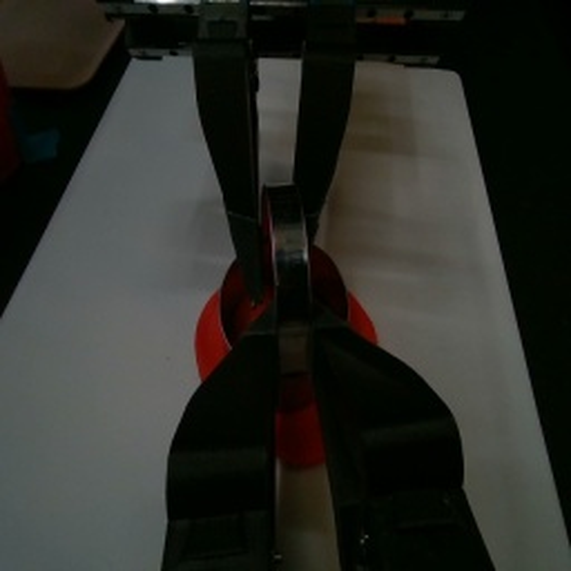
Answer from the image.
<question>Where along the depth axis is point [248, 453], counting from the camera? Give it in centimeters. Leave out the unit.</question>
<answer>7.2</answer>
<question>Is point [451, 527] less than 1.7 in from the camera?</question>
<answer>no</answer>
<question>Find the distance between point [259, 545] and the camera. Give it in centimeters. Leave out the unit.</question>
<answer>6.6</answer>
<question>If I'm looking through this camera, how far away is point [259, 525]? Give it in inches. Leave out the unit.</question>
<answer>2.7</answer>
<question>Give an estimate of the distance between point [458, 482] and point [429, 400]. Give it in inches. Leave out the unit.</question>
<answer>0.6</answer>
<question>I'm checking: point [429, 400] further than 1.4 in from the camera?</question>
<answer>yes</answer>
